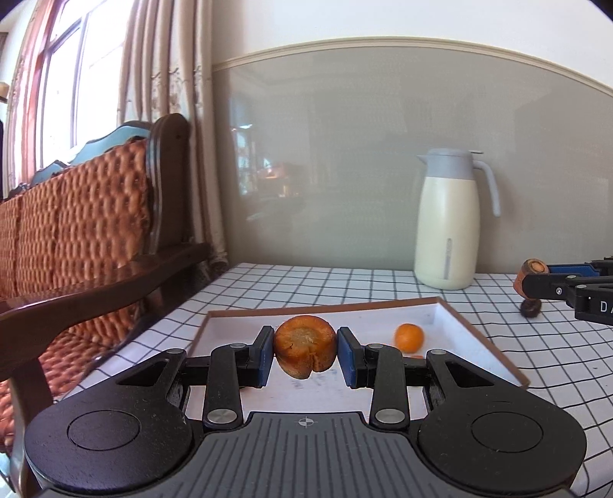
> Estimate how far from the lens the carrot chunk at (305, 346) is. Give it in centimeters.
12.6 centimeters
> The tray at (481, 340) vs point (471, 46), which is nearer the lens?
The tray at (481, 340)
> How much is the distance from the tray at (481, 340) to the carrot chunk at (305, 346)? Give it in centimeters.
25.8 centimeters
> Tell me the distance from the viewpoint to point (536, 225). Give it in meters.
0.539 meters
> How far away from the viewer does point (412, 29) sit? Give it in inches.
19.3 inches
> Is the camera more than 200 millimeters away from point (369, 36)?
Yes
